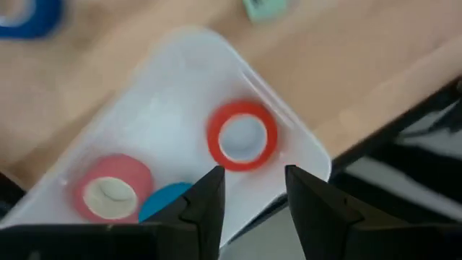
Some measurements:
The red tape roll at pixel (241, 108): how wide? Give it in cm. 6.5
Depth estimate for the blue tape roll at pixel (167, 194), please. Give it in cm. 21.2
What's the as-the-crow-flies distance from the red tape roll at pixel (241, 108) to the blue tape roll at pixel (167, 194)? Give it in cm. 10.3
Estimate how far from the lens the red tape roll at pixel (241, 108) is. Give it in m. 0.215
